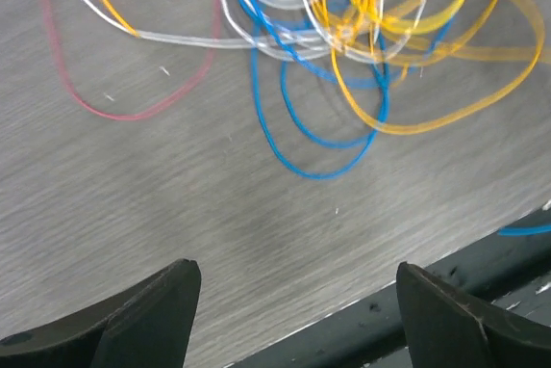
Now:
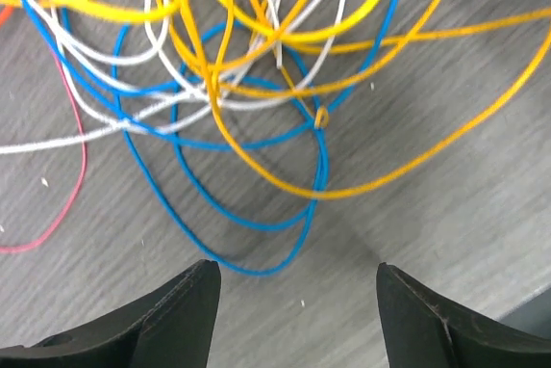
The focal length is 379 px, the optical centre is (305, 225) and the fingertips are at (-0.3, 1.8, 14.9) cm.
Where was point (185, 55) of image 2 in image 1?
[318, 10]
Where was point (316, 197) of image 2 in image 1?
[378, 128]
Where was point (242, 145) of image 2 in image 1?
[343, 81]
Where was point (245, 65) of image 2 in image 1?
[355, 33]
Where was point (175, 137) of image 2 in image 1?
[290, 65]
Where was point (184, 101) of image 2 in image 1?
[308, 43]
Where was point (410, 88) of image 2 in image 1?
[442, 83]
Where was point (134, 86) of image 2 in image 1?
[273, 20]
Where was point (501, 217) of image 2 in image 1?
[476, 177]
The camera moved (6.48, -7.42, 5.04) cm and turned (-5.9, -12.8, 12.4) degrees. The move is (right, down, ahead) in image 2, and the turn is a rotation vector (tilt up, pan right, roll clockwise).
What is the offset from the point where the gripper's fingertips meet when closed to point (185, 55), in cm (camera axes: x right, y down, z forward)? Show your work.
Same point in image 1: (318, 10)
Lens distortion: small
Corrected for the turn = (318, 10) rotated by (5.9, 12.8, -12.4) degrees = (352, -57)
Parallax in x = 352 - 185 = 167 px
Pixels from centre = 352 - 305 = 47 px
Depth = (focal length * move right - pixels from centre * move ahead) / parallax = (379 * 6.48 - 47 * 5.04) / 167 = (2455.92 - 236.88) / 167 = 2219.04 / 167 = 13.3 cm
Right of the camera = (x - centre x) * depth / focal length = (185 - 305) * 13.3 / 379 = -4.2 cm
Down from the camera = (y - centre y) * depth / focal length = (55 - 225) * 13.3 / 379 = -6.0 cm
From the fingertips = (right, down, depth) - fingertips = (-4.2, -6.0, 13.3) - (-0.3, 1.8, 14.9) = (-3.9, -7.8, -1.6) cm
Between the fingers? no
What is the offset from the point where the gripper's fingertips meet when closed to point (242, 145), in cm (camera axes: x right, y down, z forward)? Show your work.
Same point in image 1: (343, 81)
Lens distortion: small
Corrected for the turn = (343, 81) rotated by (5.9, 12.8, -12.4) degrees = (395, 13)
Parallax in x = 395 - 242 = 153 px
Pixels from centre = 395 - 305 = 90 px
Depth = (focal length * move right - pixels from centre * move ahead) / parallax = (379 * 6.48 - 90 * 5.04) / 153 = (2455.92 - 453.6) / 153 = 2002.32 / 153 = 13.1 cm
Right of the camera = (x - centre x) * depth / focal length = (242 - 305) * 13.1 / 379 = -2.2 cm
Down from the camera = (y - centre y) * depth / focal length = (145 - 225) * 13.1 / 379 = -2.8 cm
From the fingertips = (right, down, depth) - fingertips = (-2.2, -2.8, 13.1) - (-0.3, 1.8, 14.9) = (-1.9, -4.6, -1.8) cm
Between the fingers? no
